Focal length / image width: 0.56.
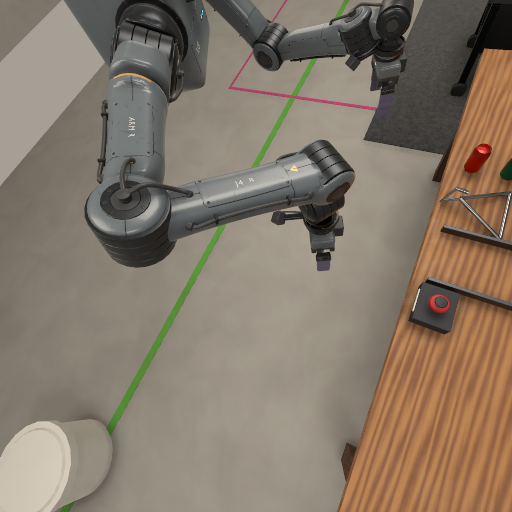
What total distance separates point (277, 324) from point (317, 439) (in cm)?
64.6

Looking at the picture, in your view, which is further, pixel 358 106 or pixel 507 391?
pixel 358 106

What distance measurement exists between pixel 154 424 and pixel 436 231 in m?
1.82

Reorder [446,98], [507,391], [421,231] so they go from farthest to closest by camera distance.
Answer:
[446,98] > [421,231] > [507,391]

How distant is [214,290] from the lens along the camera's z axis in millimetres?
2050

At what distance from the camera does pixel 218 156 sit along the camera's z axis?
100.18 inches

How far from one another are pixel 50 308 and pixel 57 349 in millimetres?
345

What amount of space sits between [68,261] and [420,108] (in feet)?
9.99

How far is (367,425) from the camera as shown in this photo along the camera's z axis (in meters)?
0.89

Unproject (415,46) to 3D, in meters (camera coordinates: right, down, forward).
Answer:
(1.379, -1.811, 2.565)

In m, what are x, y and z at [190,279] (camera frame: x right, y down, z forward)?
(-0.467, 0.168, 2.117)

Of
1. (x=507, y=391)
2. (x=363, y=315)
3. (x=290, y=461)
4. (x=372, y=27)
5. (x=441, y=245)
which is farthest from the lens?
(x=363, y=315)

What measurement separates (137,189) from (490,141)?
1.41 meters

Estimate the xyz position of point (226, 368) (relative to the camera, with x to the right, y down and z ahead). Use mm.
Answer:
(-181, 691, 1823)

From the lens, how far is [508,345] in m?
0.90

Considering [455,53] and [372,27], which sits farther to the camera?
[455,53]

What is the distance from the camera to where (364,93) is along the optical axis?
2487 mm

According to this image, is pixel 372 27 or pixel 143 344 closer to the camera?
pixel 372 27

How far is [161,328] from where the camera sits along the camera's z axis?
6.621ft

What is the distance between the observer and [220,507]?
1547 mm

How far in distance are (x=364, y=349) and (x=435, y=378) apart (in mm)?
824

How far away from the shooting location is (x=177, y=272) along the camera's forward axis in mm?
2168

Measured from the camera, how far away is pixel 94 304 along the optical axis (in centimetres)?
220.6
